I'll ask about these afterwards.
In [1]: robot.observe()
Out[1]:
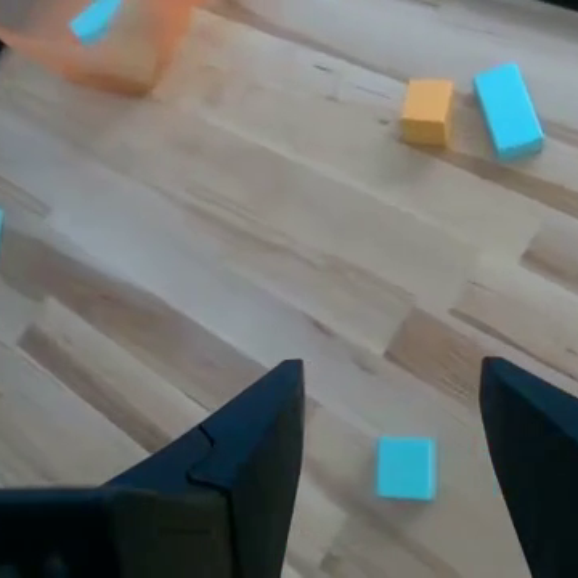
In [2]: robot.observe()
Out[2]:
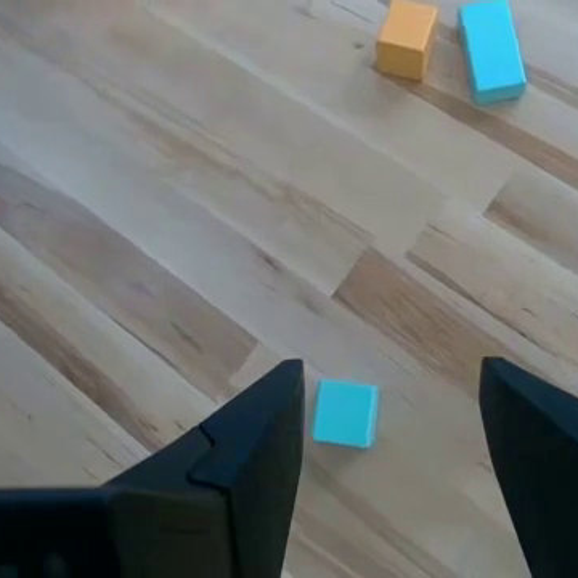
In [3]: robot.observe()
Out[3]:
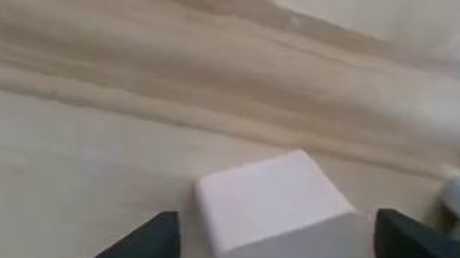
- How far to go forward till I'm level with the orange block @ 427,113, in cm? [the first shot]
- Roughly 25.6 centimeters.
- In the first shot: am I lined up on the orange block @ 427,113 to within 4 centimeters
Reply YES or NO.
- NO
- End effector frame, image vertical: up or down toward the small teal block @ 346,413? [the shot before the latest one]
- Shift down, then it points at the small teal block @ 346,413.
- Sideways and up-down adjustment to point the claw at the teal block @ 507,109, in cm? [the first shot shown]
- I'd say 9.3 centimeters right and 4.8 centimeters up.
